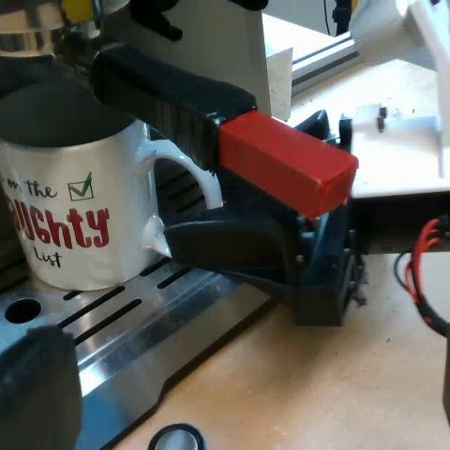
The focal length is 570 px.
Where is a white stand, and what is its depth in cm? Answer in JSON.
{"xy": [412, 141], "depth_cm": 23.5}
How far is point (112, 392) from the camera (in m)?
0.291
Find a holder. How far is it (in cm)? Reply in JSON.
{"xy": [177, 94], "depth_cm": 20.4}
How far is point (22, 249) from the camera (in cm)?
35.0
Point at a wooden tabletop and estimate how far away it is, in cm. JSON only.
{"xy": [337, 384], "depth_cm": 34.5}
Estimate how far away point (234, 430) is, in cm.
32.2
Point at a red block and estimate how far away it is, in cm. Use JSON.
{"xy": [285, 164], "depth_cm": 17.8}
